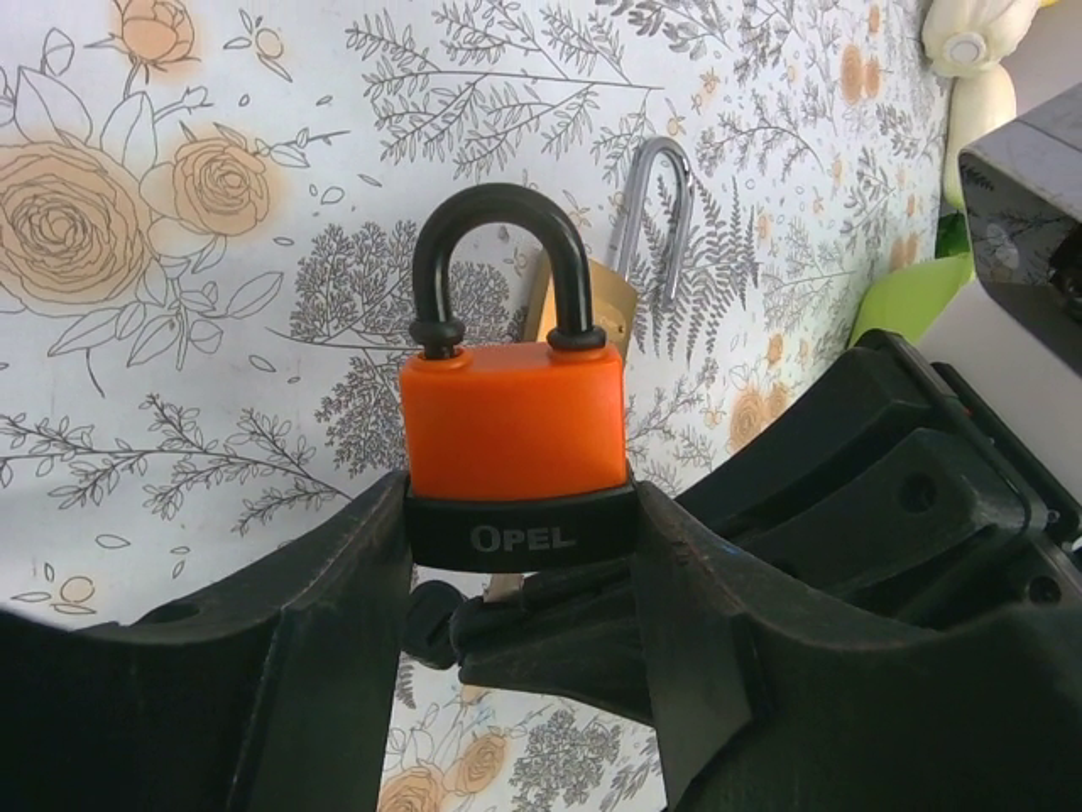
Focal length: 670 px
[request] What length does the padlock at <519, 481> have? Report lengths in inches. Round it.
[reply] about 3 inches
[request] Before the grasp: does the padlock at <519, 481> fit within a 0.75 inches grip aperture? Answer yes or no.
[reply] no
